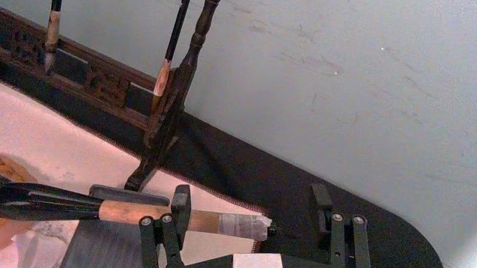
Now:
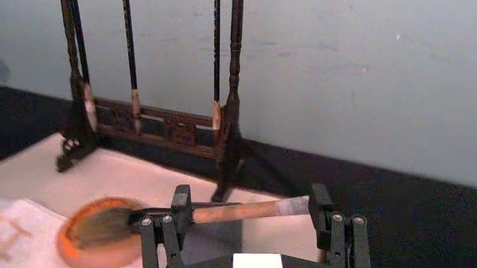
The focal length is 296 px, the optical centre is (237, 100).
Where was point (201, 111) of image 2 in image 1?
[140, 67]
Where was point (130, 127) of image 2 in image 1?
[37, 60]
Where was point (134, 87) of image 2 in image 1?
[56, 9]
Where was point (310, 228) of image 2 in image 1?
[240, 238]
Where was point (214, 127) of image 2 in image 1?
[155, 92]
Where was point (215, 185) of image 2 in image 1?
[137, 162]
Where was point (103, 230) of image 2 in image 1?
out of view
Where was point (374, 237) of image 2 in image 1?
[304, 257]
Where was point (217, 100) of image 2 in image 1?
[169, 59]
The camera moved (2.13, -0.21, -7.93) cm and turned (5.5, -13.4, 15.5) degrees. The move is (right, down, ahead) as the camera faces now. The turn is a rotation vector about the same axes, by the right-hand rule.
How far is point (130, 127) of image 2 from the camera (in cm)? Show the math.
In image 1: (37, 60)
Lens distortion: small
Corrected for the turn = (37, 60) rotated by (-5.5, 13.4, -15.5) degrees = (126, 131)
Shift in x = 126 - 130 = -4 px, too small to triangulate
Depth: about 43.5 cm
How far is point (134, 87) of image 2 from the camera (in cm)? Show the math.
In image 1: (56, 9)
Lens distortion: small
Corrected for the turn = (56, 9) rotated by (-5.5, 13.4, -15.5) degrees = (131, 83)
Shift in y = 83 - 87 = -4 px, too small to triangulate
Depth: about 39.7 cm
